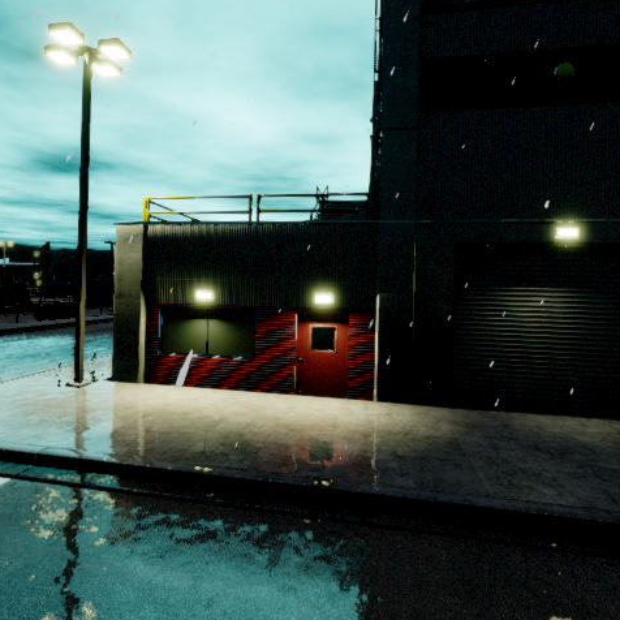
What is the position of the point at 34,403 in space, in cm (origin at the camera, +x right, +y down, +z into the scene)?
(-691, 231, 1018)

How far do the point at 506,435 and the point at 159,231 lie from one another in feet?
35.0

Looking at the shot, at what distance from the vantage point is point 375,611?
451 centimetres

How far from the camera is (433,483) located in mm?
6869

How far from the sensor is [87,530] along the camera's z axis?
5.56 meters

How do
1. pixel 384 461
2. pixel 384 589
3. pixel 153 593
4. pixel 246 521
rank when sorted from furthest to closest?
pixel 384 461 → pixel 246 521 → pixel 384 589 → pixel 153 593

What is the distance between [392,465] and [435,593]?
2687mm

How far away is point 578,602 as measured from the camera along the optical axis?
4.84 meters

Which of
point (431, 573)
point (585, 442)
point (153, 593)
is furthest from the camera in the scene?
point (585, 442)

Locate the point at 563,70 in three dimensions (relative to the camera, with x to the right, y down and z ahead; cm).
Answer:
(640, -610, 1063)

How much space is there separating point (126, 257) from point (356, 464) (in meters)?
9.24

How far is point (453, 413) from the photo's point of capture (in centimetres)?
1082

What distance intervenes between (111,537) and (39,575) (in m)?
0.89

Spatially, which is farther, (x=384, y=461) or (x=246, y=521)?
(x=384, y=461)

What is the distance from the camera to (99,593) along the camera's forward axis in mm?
4490

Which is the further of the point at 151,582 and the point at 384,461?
the point at 384,461

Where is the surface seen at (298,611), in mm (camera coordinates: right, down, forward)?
(-132, 3049, 4435)

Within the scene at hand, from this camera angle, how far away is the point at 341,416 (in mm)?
10204

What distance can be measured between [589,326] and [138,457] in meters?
11.2

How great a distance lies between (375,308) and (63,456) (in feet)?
26.4

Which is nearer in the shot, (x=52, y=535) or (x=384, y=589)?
(x=384, y=589)

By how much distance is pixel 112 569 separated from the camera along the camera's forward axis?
15.9ft

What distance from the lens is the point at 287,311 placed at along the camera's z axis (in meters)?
12.1
